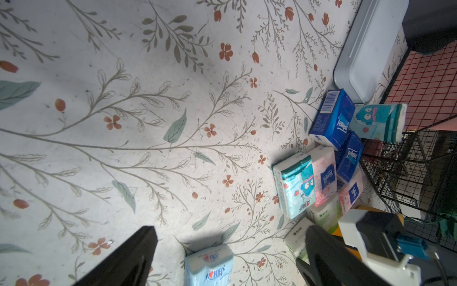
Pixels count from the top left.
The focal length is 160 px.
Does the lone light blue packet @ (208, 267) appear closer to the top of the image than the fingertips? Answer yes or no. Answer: no
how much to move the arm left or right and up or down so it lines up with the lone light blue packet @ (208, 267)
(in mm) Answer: left: 20, then down: 95
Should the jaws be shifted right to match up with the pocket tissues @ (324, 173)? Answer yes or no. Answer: yes
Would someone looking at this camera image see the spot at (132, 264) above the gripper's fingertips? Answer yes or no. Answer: no
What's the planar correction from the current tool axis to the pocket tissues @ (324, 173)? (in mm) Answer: right: 144, then down: 57
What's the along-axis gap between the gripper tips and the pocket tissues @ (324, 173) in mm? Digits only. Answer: 130
